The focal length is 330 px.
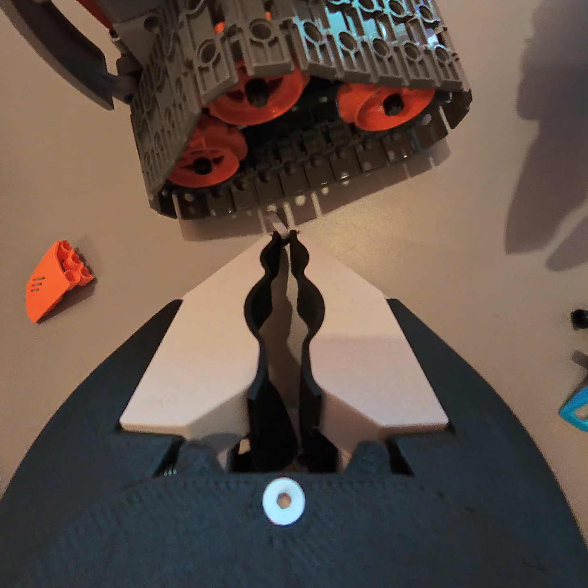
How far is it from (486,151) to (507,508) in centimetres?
13.8

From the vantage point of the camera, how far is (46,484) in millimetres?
56

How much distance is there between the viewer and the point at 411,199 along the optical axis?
14.6 cm

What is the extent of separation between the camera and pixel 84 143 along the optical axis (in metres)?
0.170

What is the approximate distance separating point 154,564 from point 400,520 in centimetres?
3.4

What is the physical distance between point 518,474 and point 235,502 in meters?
0.047

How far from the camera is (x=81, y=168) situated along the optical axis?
170 millimetres

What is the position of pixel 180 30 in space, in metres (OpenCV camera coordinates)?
(-0.030, -0.071, 0.082)

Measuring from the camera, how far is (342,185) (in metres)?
0.150

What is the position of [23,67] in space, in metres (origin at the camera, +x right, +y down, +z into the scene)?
(-0.156, -0.131, 0.178)

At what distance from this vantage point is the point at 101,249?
0.545 ft

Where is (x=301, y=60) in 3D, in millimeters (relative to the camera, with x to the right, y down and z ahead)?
(2, -58, 78)

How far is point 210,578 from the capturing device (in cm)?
4.5

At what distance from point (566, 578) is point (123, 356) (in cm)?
8.5

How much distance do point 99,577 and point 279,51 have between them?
0.336 ft

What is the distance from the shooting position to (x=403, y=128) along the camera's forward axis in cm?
14.1

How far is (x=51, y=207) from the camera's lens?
0.171 meters
